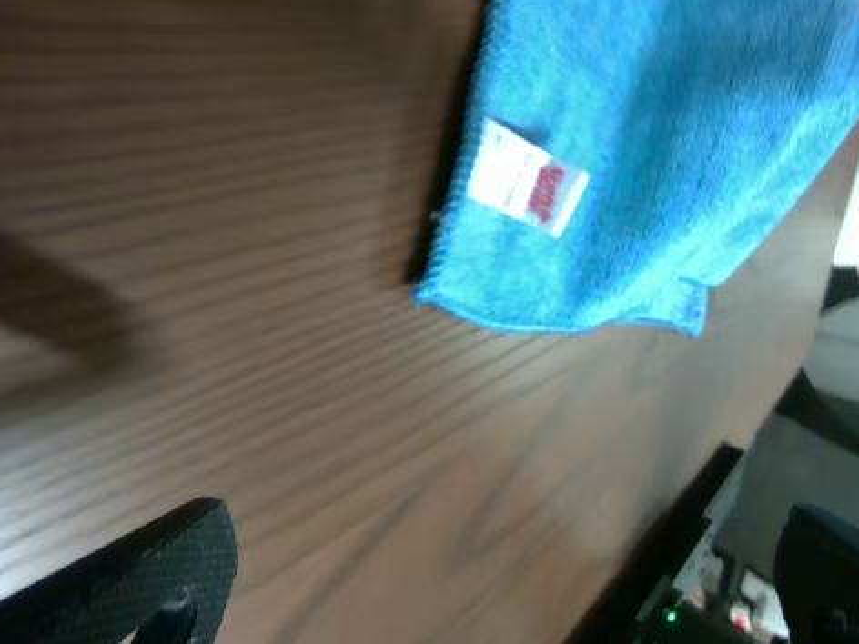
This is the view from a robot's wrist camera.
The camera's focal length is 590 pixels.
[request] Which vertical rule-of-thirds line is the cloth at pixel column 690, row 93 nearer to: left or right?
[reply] right
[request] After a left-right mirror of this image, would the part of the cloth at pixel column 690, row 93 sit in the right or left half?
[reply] left
